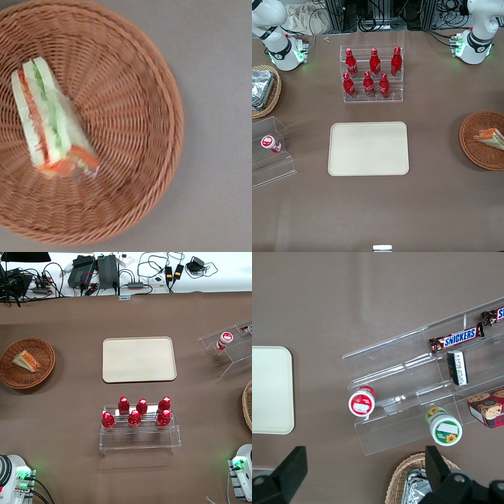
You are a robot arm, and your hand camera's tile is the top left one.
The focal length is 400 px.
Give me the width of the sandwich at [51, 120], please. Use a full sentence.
Width-wise, the sandwich at [51, 120] comes in at 6.4 cm.
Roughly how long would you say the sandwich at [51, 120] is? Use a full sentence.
End to end, the sandwich at [51, 120] spans about 13.9 cm.
